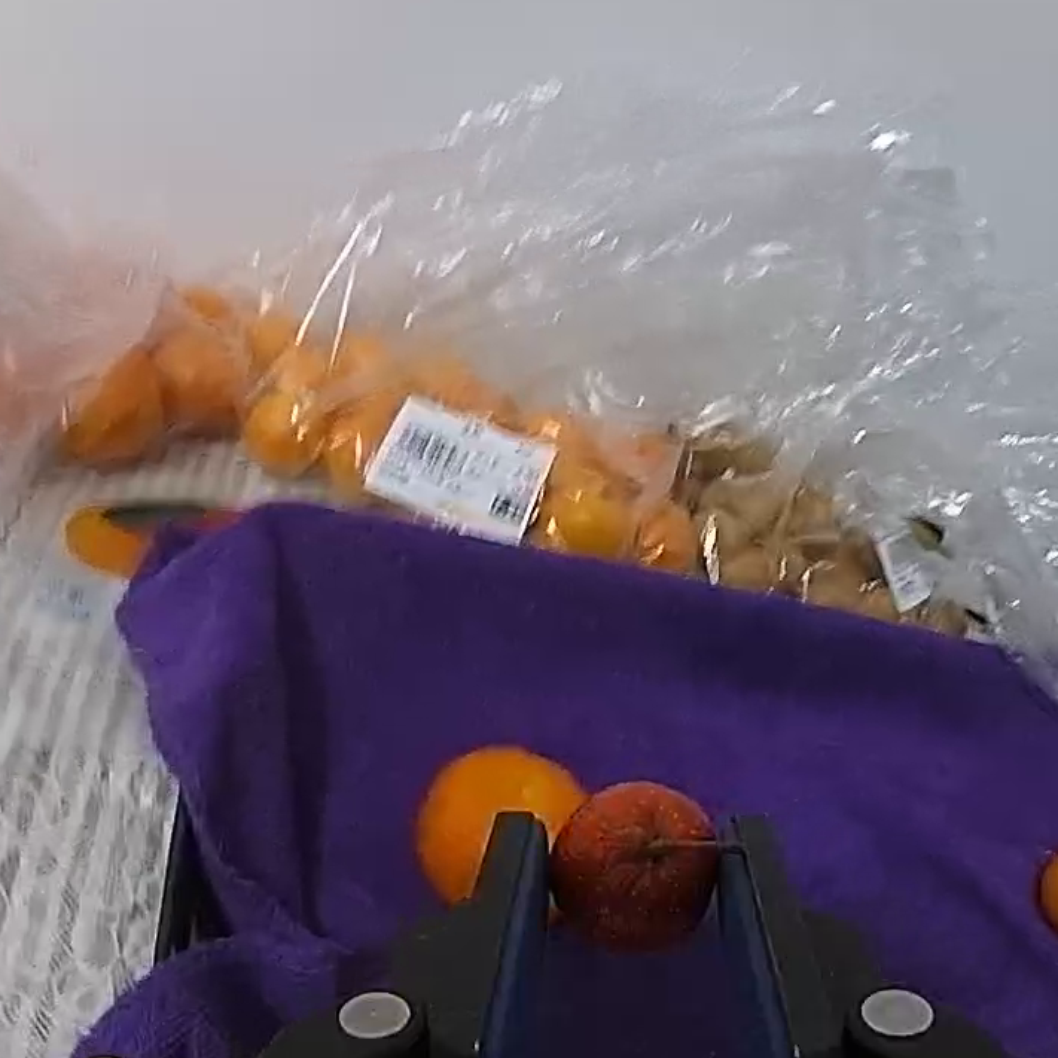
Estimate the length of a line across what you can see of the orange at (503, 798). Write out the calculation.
Physical size ≈ 3.6 cm
Opposite edges: (417, 857), (555, 764)
Size in pixels = sqrt((555 - 417)^2 + (857 - 764)^2) = 166 px
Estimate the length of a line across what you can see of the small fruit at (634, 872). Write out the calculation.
Physical size ≈ 2.2 cm
Opposite edges: (634, 781), (634, 948)
Size in pixels = 948 - 781 = 167 px
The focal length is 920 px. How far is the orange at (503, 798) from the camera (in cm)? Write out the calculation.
Distance from the camera = focal length * physical size / size in pixels = 920 * 3.6 / 166 = 20.0 cm
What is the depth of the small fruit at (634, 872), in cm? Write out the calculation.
Distance from the camera = focal length * physical size / size in pixels = 920 * 2.2 / 167 = 12.1 cm
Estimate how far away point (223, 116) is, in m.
0.31
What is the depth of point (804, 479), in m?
0.35
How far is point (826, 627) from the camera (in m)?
0.29
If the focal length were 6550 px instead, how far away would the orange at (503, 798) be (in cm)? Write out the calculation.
Distance from the camera = focal length * physical size / size in pixels = 6550 * 3.6 / 166 = 142.0 cm
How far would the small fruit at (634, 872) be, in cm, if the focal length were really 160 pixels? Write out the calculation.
Distance from the camera = focal length * physical size / size in pixels = 160 * 2.2 / 167 = 2.1 cm
